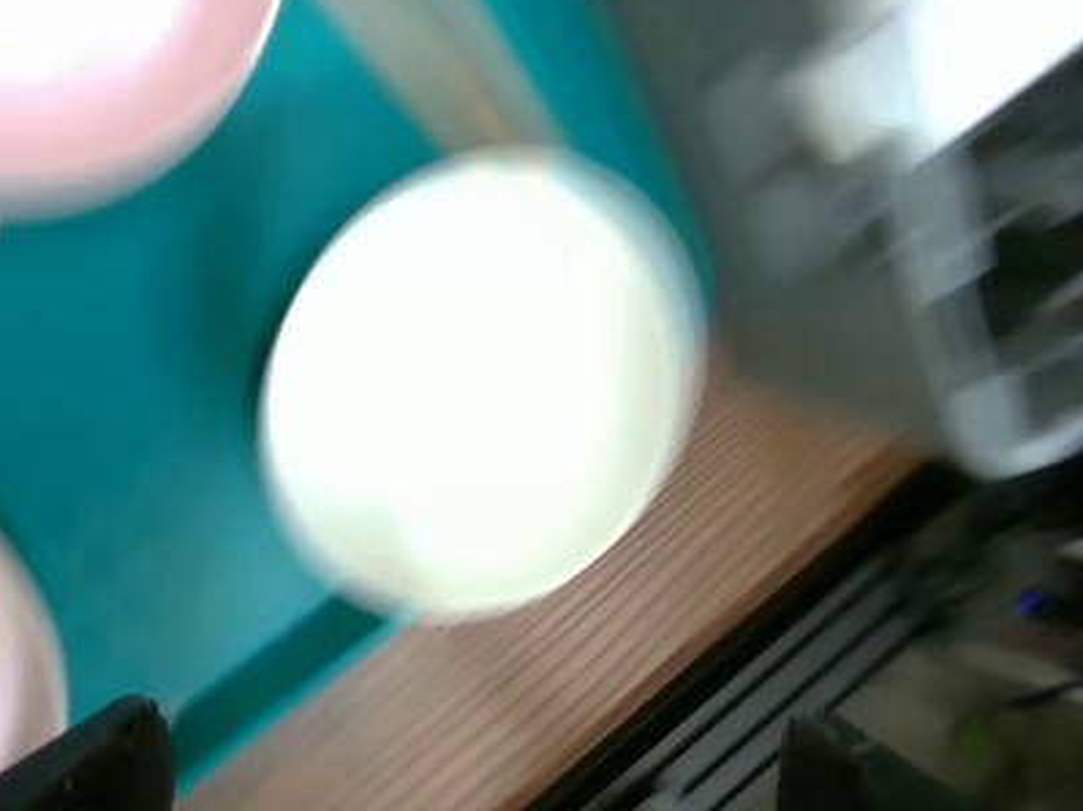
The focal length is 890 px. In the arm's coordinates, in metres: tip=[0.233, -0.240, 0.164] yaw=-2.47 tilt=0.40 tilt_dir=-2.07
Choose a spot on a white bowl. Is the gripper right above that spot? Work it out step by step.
White bowl: pixel (485, 374)
Where the gripper would land: (279, 422)
Offset right in the image ≈ 0.059 m
Offset up in the image ≈ 0.003 m
Image right, in the arm's axes = (cos(yaw), sin(yaw)) = (cos(-2.47), sin(-2.47)) = (-0.783, -0.622)
Image up, in the arm's axes = (-sin(yaw), cos(yaw)) = (0.622, -0.783)
Move = offset right · image right + offset up · image up = 0.059 · (-0.783, -0.622) + 0.003 · (0.622, -0.783) = (-0.044, -0.039) m
New position = tip + move = (0.233, -0.240) + (-0.044, -0.039) = (0.189, -0.279) m
Distance to move = √((-0.044)² + (-0.039)²) = 0.059 m
Lined up (within 0.02 m)? 0.059 ≥ 0.02, so no
